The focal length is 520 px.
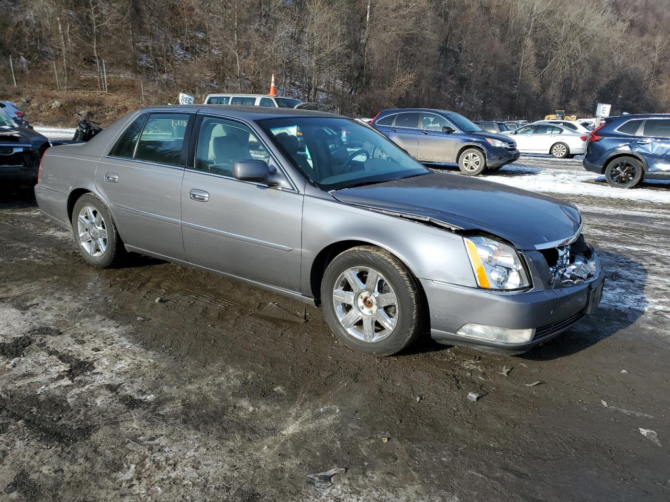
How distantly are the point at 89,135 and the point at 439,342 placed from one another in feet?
41.7

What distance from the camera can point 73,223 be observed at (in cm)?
521

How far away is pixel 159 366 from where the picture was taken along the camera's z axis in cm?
327

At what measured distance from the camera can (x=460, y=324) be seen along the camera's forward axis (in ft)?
10.1

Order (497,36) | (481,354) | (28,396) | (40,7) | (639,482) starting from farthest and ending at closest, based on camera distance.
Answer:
(497,36) > (40,7) > (481,354) > (28,396) > (639,482)

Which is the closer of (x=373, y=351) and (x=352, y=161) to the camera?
(x=373, y=351)

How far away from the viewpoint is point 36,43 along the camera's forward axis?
3619cm

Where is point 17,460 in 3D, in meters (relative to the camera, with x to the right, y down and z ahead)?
(-1.47, 0.97, 2.38)

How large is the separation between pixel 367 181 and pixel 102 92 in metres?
33.2

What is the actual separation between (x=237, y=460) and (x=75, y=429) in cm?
89

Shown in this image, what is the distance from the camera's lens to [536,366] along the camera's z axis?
11.2 feet

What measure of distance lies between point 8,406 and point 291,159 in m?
2.32

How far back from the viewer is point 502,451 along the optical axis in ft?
8.38

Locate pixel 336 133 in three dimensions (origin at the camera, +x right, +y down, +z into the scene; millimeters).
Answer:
(11, -984, 4316)

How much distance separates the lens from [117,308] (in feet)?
13.6

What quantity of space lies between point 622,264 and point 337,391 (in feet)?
13.5

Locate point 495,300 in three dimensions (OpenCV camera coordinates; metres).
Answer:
(0.92, 0.28, 2.95)

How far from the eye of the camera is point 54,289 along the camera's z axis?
14.8 feet

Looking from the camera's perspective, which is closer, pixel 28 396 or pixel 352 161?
pixel 28 396

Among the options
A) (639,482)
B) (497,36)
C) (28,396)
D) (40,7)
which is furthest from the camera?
(497,36)

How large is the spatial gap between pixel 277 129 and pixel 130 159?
1.56 meters

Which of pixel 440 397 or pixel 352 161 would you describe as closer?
pixel 440 397

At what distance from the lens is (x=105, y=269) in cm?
507
